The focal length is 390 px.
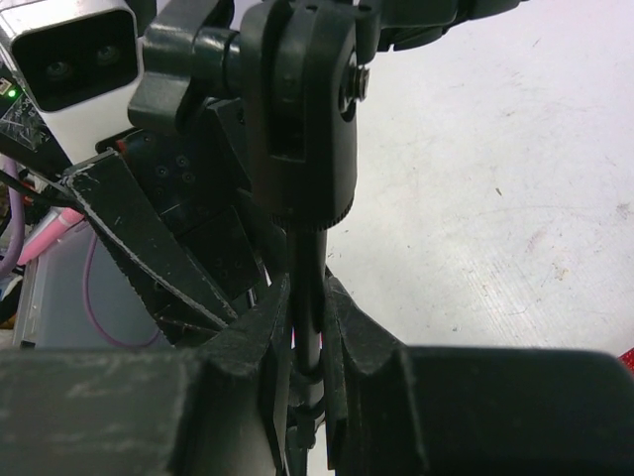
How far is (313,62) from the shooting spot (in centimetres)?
7.8

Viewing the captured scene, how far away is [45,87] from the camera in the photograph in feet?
0.484

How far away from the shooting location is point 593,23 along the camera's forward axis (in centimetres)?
53.8

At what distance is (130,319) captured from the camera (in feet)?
2.258

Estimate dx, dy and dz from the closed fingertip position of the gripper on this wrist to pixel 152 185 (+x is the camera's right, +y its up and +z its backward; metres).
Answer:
(-0.067, 0.040, -0.017)

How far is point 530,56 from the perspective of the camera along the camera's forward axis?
56.2 cm

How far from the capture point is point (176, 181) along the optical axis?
0.559 feet

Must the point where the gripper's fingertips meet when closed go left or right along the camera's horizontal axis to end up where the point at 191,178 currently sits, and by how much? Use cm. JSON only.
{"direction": "left", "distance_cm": 5.2}

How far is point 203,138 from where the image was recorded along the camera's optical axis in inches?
6.70

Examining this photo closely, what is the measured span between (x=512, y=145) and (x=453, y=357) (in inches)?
21.88

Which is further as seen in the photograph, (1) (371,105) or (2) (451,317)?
(1) (371,105)

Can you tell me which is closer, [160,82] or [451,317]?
[160,82]

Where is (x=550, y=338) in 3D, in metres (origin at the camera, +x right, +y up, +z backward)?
(0.242, -0.105, -0.397)

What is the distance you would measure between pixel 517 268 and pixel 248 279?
354 mm

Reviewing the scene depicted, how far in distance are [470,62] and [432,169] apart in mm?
201

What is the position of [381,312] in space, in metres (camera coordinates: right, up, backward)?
(0.084, -0.096, -0.490)

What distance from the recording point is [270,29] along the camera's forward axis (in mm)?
77

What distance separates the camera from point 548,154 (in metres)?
0.485

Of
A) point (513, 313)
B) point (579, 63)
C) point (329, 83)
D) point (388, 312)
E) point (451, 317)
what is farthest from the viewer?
point (579, 63)

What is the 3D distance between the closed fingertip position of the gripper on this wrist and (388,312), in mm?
358

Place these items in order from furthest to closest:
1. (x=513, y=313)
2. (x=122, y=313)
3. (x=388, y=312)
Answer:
(x=122, y=313), (x=388, y=312), (x=513, y=313)

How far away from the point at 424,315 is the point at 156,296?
0.359 metres

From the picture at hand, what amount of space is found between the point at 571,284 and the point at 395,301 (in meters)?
0.191

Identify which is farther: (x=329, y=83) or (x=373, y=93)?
(x=373, y=93)

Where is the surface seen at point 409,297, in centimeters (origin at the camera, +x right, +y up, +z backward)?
(11.7, -7.6, -48.3)

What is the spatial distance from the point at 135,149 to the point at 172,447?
0.153m

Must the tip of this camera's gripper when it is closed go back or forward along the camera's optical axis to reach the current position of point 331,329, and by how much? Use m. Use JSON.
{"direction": "back", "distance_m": 0.052}
